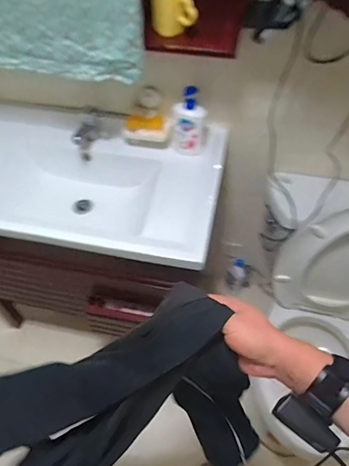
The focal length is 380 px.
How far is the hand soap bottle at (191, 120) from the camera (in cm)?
105.4
